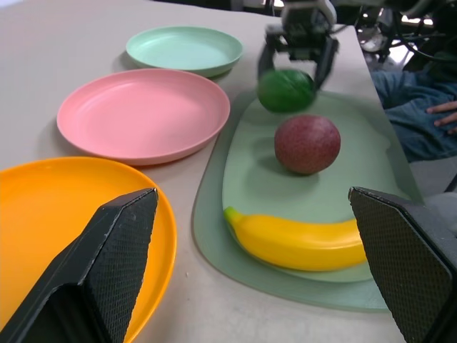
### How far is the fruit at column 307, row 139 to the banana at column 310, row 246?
Straight line: 10.1 cm.

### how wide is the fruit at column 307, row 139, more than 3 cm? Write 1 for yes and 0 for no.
1

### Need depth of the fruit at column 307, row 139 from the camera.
It's about 25.1 cm away.

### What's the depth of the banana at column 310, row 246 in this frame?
19.2 cm.

